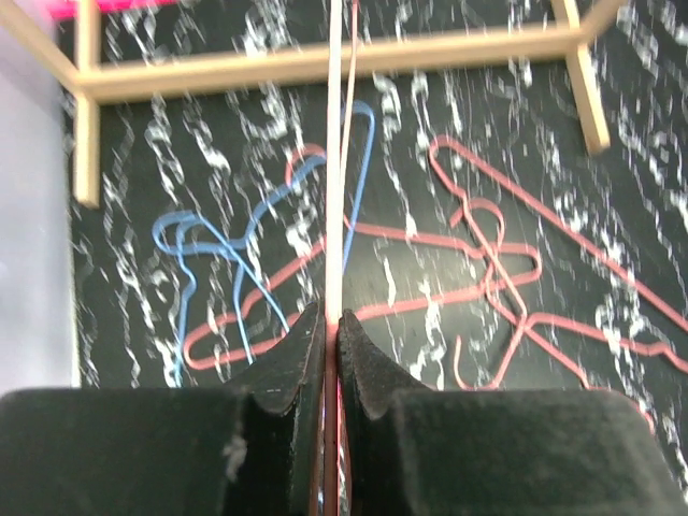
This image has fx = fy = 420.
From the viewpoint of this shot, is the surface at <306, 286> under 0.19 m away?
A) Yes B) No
B
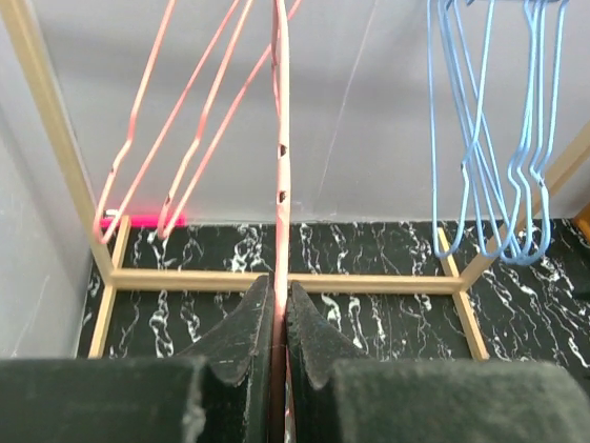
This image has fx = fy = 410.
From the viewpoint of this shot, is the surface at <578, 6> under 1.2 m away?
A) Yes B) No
A
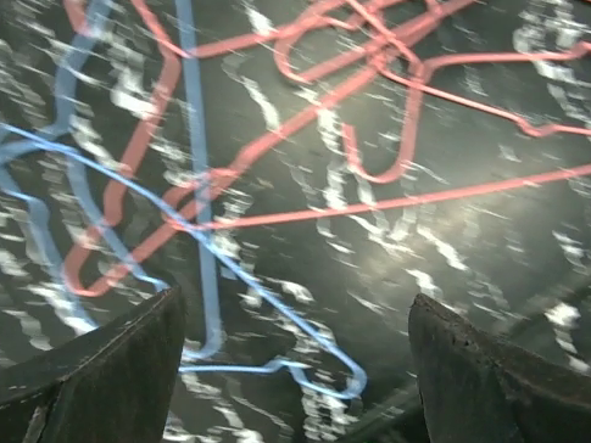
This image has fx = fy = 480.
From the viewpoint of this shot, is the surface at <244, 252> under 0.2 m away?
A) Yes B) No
B
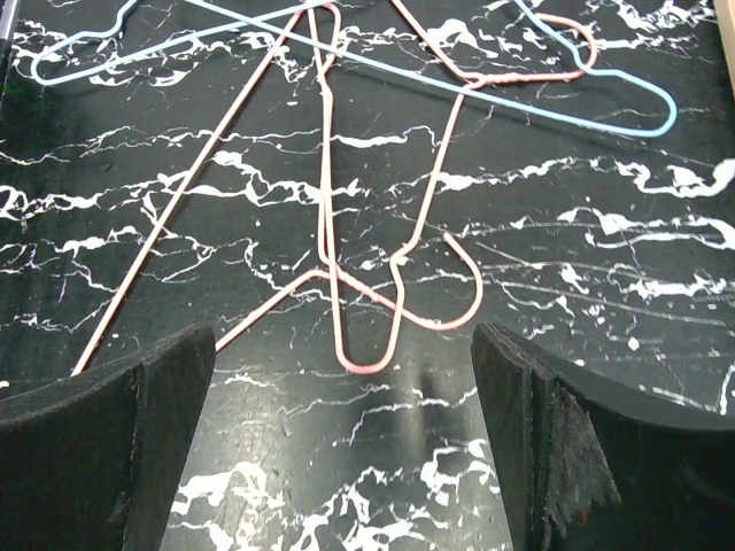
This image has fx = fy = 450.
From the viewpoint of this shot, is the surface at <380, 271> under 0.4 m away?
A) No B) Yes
B
